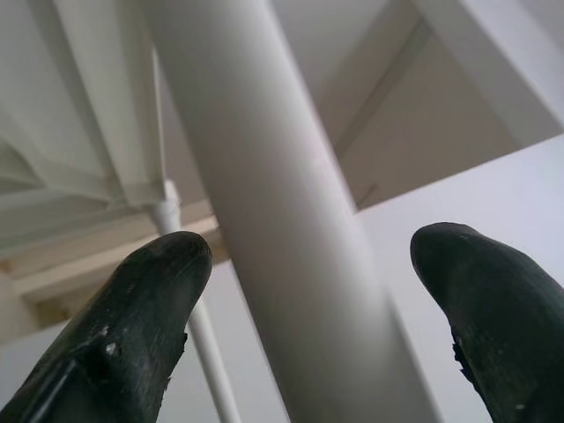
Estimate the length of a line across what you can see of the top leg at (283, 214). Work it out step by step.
Physical size: about 3.0 cm
Opposite edges: (224, 239), (346, 189)
Size in pixels = sqrt((346 - 224)^2 + (239 - 189)^2) = 132 px
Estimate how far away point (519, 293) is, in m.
0.065
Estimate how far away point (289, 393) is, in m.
0.076
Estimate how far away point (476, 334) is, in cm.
7.3
